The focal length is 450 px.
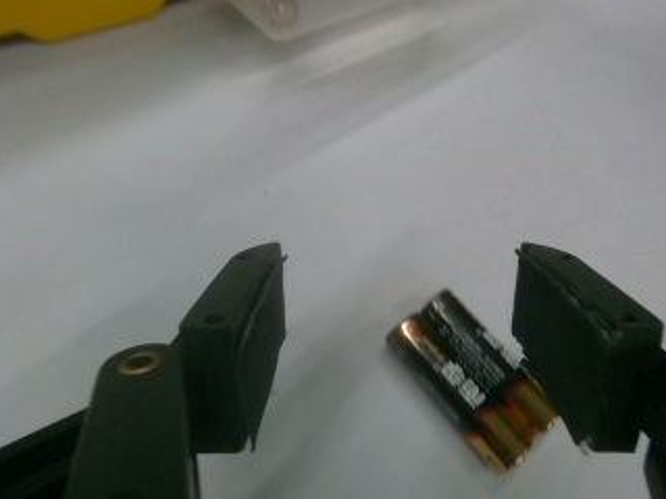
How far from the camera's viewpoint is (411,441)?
0.132 meters

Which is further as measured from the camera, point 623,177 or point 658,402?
point 623,177

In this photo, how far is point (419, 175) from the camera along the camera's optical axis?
189 millimetres

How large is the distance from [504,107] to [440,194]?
0.241ft

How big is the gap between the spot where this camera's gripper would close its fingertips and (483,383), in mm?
44

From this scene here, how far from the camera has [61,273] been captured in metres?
0.147

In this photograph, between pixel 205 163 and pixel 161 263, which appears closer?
pixel 161 263

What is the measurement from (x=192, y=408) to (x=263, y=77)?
0.566 ft

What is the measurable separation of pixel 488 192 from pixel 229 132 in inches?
4.36

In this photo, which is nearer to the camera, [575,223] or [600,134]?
[575,223]

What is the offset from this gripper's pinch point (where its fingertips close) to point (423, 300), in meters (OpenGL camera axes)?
(0.017, -0.010, -0.045)

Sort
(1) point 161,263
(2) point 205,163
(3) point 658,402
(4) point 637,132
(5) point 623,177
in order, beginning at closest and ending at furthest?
(3) point 658,402
(1) point 161,263
(2) point 205,163
(5) point 623,177
(4) point 637,132

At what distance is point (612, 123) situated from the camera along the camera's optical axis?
22.7 centimetres

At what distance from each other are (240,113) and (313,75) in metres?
0.043

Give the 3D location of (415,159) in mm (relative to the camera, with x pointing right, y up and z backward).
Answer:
(36, 39, -194)

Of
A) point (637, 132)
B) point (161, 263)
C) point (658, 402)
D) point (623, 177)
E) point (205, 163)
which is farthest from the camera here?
point (637, 132)

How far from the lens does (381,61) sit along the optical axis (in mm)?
227

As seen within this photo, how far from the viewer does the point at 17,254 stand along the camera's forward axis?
148 mm

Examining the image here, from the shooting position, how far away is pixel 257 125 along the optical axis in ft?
0.629

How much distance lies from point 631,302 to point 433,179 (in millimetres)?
122

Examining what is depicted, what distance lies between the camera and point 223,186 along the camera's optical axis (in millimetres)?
173

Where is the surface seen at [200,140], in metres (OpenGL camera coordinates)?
(-0.053, 0.044, -0.183)

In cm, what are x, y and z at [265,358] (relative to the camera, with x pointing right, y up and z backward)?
(-1.3, -2.0, -8.5)

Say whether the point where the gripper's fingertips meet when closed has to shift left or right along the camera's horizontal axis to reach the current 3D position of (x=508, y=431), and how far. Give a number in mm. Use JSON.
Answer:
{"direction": "right", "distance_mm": 33}

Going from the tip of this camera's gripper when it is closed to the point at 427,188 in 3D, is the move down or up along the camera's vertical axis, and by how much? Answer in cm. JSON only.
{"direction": "up", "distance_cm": 3.3}

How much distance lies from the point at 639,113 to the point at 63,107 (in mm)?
278

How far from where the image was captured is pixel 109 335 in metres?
0.138
